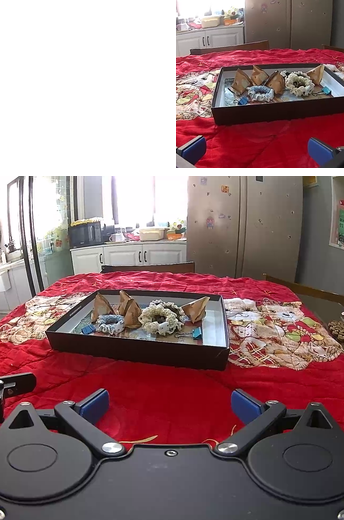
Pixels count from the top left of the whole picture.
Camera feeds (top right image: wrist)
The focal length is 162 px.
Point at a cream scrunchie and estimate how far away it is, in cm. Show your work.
Pixel: (298, 83)
Opposite edges: (290, 73), (307, 95)
Size in pixels = √((307 - 290)² + (95 - 73)²) = 28 px
Actual size ≈ 6.9 cm
Distance from the camera = focal length × actual size / size in pixels = 162 × 6.9 / 28 = 39.9 cm
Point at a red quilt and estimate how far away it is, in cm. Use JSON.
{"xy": [260, 134], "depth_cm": 28.2}
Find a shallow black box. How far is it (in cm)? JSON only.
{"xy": [282, 112], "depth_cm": 30.4}
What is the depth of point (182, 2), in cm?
187.2
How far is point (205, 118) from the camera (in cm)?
32.0
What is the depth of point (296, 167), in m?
0.22
